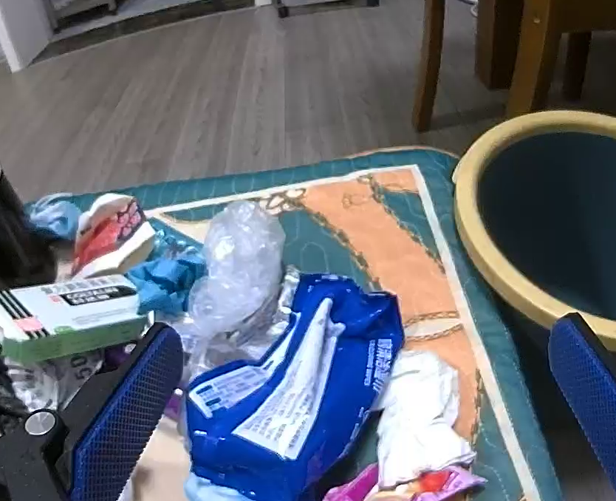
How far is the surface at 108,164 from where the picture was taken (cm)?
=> 92.3
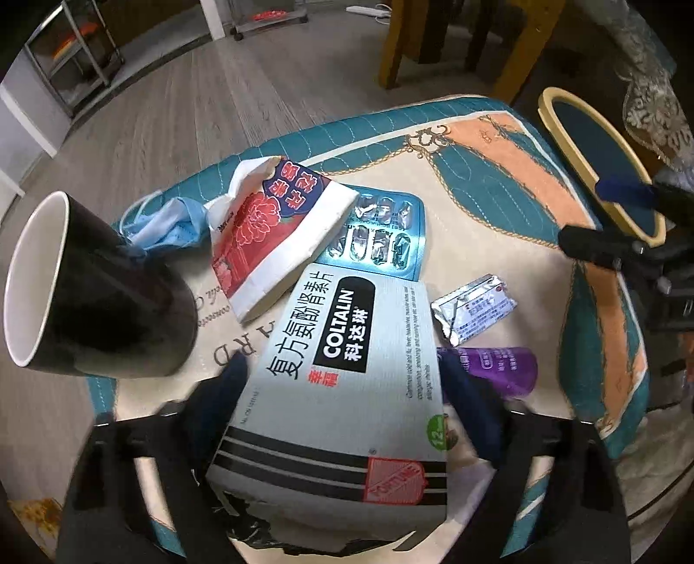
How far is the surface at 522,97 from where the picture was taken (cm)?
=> 29.3
